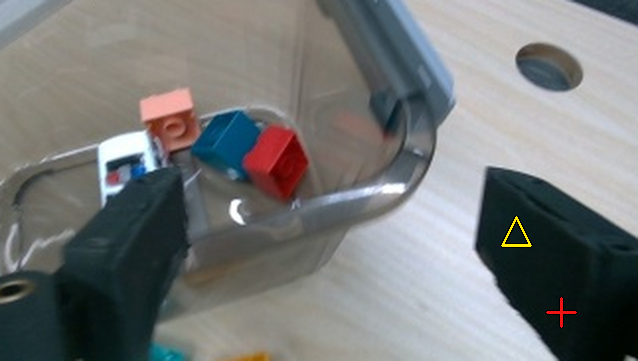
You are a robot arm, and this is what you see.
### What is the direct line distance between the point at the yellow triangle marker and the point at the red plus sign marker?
0.016 metres

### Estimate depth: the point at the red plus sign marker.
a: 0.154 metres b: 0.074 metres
b

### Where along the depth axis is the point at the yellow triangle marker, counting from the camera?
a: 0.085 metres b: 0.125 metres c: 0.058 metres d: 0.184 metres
a

